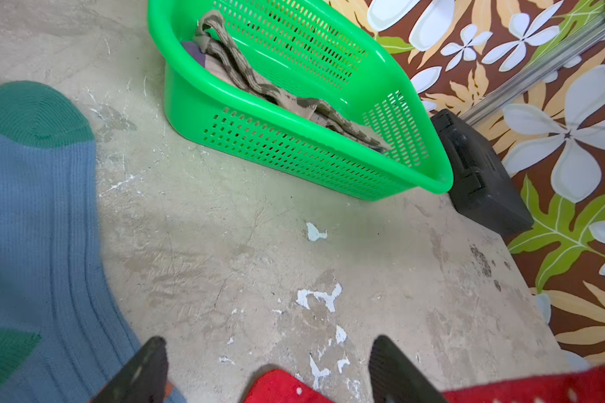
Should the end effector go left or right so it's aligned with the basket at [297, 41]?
Right.
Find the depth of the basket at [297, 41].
42.7 centimeters.
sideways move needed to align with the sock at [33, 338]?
12.7 centimeters left.
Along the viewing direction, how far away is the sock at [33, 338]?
15.6 centimeters.
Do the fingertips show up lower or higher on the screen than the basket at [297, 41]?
Lower.
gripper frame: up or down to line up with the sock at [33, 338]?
Down.
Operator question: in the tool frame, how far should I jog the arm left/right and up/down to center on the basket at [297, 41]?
3.6 centimeters right and 7.4 centimeters up.
